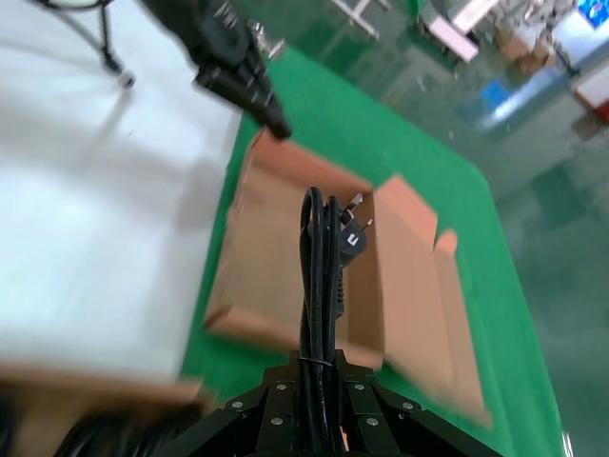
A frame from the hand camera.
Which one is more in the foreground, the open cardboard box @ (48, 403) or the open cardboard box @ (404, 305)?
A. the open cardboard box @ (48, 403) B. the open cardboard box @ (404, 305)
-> A. the open cardboard box @ (48, 403)
